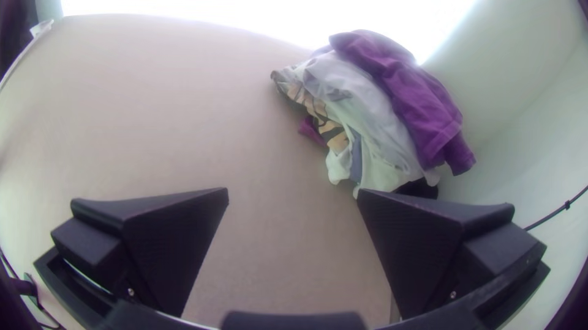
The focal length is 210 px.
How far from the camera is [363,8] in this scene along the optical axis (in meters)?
0.60

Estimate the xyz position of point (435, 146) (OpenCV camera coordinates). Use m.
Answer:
(0.166, 0.008, 0.208)

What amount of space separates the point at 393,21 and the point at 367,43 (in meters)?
0.48

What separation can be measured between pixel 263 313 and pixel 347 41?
409mm

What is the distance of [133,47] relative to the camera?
0.34 meters

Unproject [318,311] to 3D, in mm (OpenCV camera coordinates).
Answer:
(32, 231, 212)

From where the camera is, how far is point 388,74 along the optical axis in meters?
0.26

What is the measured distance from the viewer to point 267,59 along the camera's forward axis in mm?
449

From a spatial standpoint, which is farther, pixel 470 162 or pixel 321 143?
pixel 321 143

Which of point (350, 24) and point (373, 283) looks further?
point (350, 24)

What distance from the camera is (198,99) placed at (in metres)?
0.33

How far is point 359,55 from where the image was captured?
0.936ft

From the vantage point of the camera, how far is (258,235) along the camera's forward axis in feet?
0.82

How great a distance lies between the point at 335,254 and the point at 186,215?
26.1 centimetres

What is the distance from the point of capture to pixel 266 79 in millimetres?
410

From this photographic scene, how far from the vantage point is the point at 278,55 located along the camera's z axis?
0.47 meters

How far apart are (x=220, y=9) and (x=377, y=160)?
59.2 cm

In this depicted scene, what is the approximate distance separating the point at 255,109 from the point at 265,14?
42.6 centimetres

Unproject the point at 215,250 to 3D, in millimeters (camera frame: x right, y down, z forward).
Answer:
(-98, 137, 221)

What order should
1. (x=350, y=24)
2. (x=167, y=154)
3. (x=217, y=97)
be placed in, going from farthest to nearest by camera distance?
(x=350, y=24), (x=217, y=97), (x=167, y=154)

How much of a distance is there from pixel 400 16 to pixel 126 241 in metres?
0.83

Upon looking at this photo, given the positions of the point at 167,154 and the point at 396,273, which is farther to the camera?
the point at 167,154

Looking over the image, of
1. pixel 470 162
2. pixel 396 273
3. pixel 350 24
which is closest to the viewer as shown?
pixel 396 273
